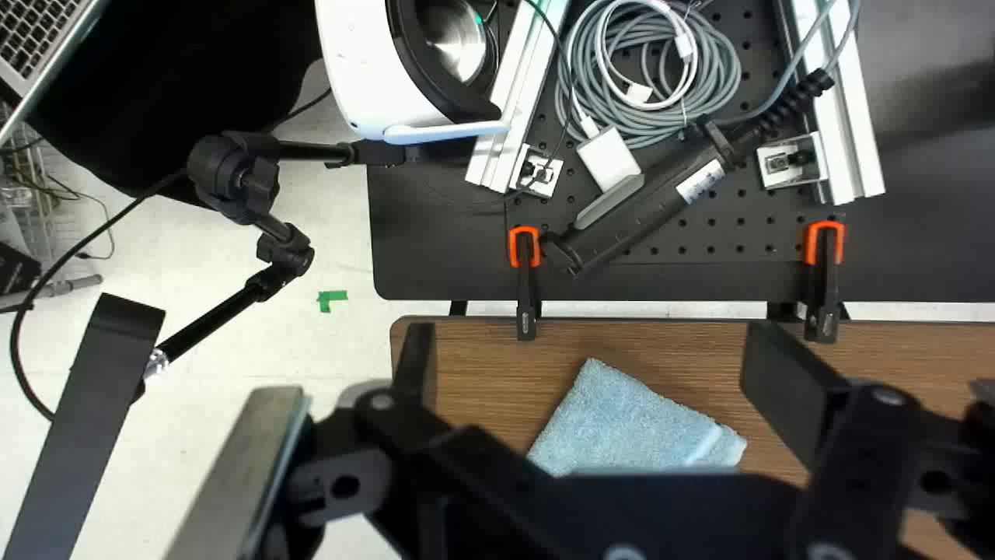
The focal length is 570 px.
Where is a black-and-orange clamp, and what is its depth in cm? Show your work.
Position in the image: (523, 236)
Endpoints: (523, 226), (529, 339)
Apparent span = √((529 − 523)² + (339 − 226)²) = 113 px
Real span ≈ 11.0 cm
Depth = focal length × real span ÷ apparent span = 570 × 11.0 ÷ 113 = 55.5 cm
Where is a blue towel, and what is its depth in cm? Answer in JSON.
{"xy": [619, 428], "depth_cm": 57.5}
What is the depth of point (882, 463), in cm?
8.8
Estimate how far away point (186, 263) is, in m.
1.584
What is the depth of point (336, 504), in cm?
10.5
